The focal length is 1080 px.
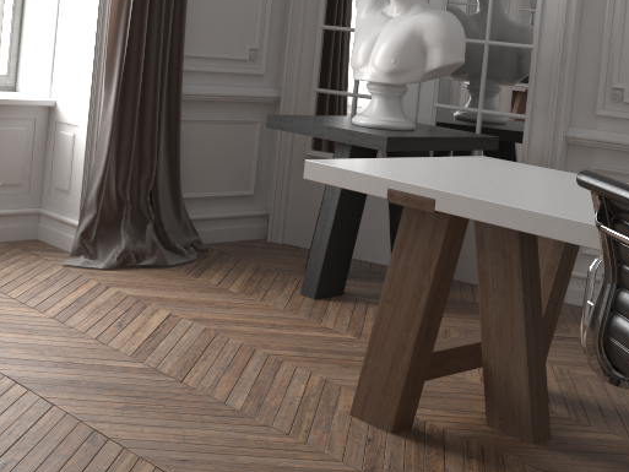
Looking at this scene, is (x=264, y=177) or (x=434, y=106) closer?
(x=434, y=106)

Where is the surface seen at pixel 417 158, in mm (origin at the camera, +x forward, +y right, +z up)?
(3697, 352, 262)

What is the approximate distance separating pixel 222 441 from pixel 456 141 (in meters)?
2.04

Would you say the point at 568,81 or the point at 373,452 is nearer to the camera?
the point at 373,452

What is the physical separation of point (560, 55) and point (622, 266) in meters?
2.89

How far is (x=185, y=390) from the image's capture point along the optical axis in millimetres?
3501

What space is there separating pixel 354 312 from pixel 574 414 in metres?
1.24

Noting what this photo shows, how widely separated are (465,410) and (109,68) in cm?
241

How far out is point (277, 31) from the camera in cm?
576

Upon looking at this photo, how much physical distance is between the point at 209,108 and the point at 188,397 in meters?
2.41

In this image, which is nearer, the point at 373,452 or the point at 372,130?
the point at 373,452

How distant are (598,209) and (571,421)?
1500 millimetres

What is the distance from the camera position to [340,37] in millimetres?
5550

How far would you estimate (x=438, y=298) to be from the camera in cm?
319

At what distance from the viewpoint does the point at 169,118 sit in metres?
5.26

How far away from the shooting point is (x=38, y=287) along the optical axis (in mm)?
4543

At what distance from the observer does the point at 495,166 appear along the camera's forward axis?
370 cm

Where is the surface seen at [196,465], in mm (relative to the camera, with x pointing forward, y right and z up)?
(2952, -303, -585)

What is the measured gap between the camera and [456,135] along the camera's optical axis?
476 cm

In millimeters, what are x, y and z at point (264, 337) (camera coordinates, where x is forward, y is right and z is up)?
(4131, -184, -369)

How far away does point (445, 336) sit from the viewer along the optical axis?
14.4 feet

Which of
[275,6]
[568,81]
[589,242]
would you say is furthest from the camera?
[275,6]

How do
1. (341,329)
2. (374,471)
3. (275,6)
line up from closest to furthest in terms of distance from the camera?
1. (374,471)
2. (341,329)
3. (275,6)
